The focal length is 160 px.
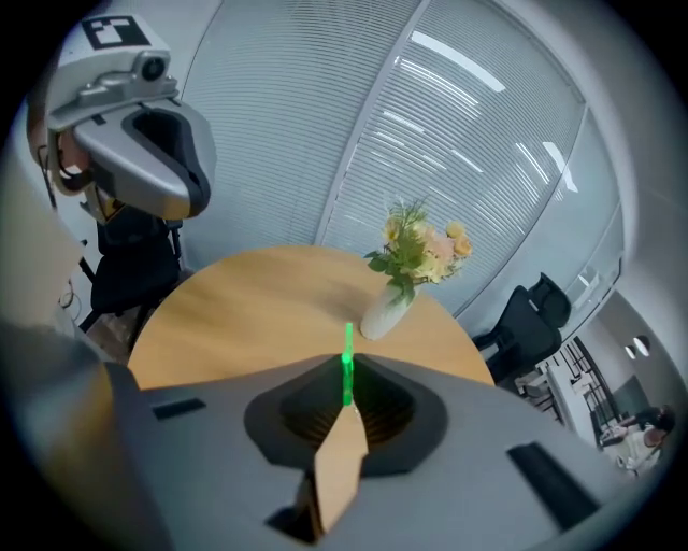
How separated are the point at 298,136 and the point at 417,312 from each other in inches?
35.37

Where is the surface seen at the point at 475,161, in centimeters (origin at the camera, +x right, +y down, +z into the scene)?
(58.2, -50.3, 53.5)

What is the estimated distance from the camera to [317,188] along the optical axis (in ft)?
2.328

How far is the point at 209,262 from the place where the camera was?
1.058 m

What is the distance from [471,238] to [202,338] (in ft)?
3.697

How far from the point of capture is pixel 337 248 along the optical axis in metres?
0.879

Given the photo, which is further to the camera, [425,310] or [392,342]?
[425,310]

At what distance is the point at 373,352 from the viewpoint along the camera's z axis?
384 mm

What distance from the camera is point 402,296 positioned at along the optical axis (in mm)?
295

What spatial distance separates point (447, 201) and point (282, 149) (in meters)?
0.813

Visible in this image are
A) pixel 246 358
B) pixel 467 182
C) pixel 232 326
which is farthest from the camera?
pixel 467 182

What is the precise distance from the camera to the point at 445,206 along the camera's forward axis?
681 mm

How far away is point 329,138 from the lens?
1.888 ft

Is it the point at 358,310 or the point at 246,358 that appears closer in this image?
the point at 246,358

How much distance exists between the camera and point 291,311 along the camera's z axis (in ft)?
1.237

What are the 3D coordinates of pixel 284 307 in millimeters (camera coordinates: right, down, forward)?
(-154, 84, 377)

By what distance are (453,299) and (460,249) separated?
3.168 ft
